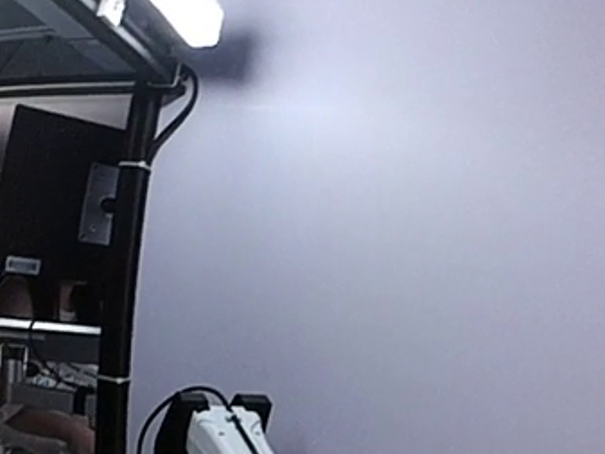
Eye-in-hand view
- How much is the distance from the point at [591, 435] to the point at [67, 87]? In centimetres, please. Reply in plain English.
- Straight line: 392.3 cm.
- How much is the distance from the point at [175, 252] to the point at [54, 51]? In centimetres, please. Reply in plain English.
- Straight line: 396.2 cm.
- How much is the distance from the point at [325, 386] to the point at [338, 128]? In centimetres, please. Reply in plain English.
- Straight line: 29.0 cm.
